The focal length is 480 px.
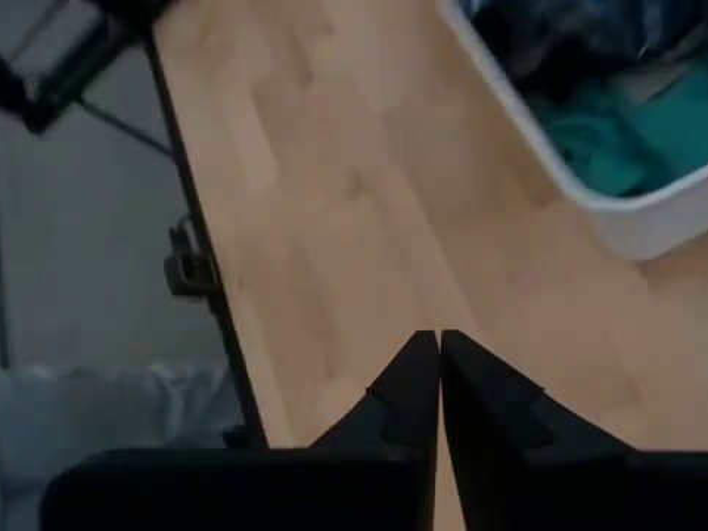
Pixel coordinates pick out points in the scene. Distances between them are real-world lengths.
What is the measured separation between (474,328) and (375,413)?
0.349 m

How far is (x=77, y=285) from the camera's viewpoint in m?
2.081

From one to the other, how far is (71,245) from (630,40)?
2301 mm

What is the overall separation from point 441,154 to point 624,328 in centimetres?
21.9

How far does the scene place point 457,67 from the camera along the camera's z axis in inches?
17.77

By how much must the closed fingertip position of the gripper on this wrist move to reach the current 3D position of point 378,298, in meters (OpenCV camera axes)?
(0.004, 0.012, 0.344)

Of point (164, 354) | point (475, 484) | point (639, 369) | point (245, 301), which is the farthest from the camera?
point (164, 354)

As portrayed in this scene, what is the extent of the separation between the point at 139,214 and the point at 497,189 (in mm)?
1827

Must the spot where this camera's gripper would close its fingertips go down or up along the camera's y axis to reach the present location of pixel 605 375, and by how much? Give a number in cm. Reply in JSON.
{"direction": "down", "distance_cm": 6.3}

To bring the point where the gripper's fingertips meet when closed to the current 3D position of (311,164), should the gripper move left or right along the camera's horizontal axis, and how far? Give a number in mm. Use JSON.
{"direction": "left", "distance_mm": 64}

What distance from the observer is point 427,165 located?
1.478ft

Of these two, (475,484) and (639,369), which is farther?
(639,369)

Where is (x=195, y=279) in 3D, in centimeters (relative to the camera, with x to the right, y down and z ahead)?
(-17.1, 1.5, 53.3)

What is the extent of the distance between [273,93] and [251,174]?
0.100 m

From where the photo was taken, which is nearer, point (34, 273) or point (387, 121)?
point (387, 121)

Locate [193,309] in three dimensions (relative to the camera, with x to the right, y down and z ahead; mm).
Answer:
(-552, 151, 1707)

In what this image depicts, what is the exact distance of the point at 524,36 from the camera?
1.271 ft

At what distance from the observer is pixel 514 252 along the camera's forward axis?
39.3cm

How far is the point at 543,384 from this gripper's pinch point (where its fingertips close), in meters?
0.296

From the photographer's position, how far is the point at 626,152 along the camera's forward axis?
360 mm

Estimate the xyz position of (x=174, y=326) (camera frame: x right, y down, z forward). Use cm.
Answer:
(-62.9, 21.6, 174.0)

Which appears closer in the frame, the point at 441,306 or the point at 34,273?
the point at 441,306

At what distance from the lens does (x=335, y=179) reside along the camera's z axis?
0.503 m

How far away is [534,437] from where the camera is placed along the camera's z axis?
0.192 feet

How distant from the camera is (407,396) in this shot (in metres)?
0.071

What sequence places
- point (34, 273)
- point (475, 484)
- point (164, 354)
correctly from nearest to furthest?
point (475, 484)
point (164, 354)
point (34, 273)

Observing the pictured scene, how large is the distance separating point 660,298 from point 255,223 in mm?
405
